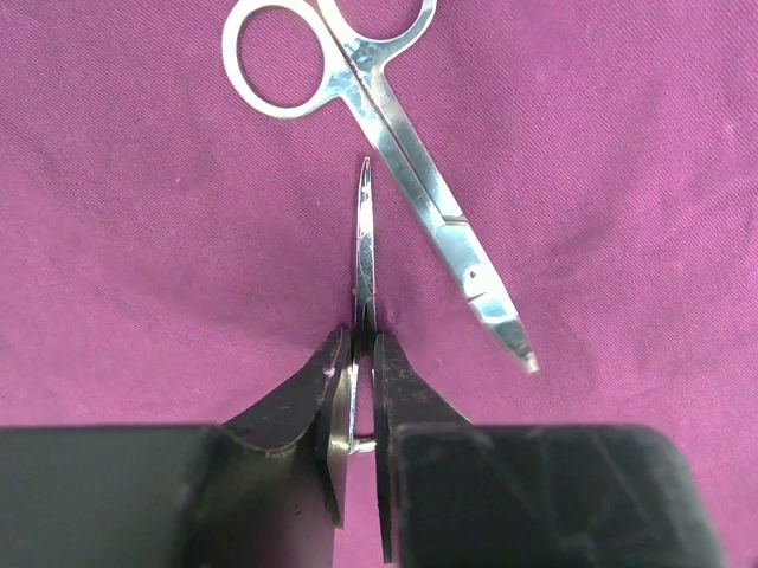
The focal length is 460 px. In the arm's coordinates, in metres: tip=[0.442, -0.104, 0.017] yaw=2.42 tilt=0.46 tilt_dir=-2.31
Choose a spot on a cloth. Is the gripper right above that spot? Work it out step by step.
Cloth: pixel (178, 219)
Spot straight below the gripper: (364, 341)
Gap right in the picture ≈ -0.050 m
Gap up in the picture ≈ 0.042 m
Picture right, in the arm's axes = (cos(yaw), sin(yaw)) = (cos(2.42), sin(2.42)) = (-0.751, 0.661)
Picture up, in the arm's axes = (-sin(yaw), cos(yaw)) = (-0.661, -0.751)
Move = gap right · picture right + gap up · picture up = -0.050 · (-0.751, 0.661) + 0.042 · (-0.661, -0.751) = (0.010, -0.065) m
Goal = tip + move = (0.442, -0.104) + (0.010, -0.065) = (0.452, -0.169) m
Distance to move = √(0.010² + (-0.065)²) = 0.066 m
Lined up (within 0.02 m)? 0.066 ≥ 0.02, so no
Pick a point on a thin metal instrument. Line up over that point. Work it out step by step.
Thin metal instrument: pixel (357, 59)
Spot straight below the gripper: (364, 341)
Gap right in the picture ≈ 0.000 m
Gap up in the picture ≈ 0.081 m
Picture right, in the arm's axes = (cos(yaw), sin(yaw)) = (cos(2.42), sin(2.42)) = (-0.751, 0.661)
Picture up, in the arm's axes = (-sin(yaw), cos(yaw)) = (-0.661, -0.751)
Move = gap right · picture right + gap up · picture up = 0.000 · (-0.751, 0.661) + 0.081 · (-0.661, -0.751) = (-0.054, -0.061) m
Goal = tip + move = (0.442, -0.104) + (-0.054, -0.061) = (0.388, -0.165) m
Distance to move = √((-0.054)² + (-0.061)²) = 0.081 m
Lined up to begin with (within 0.02 m)? 0.081 ≥ 0.02, so no
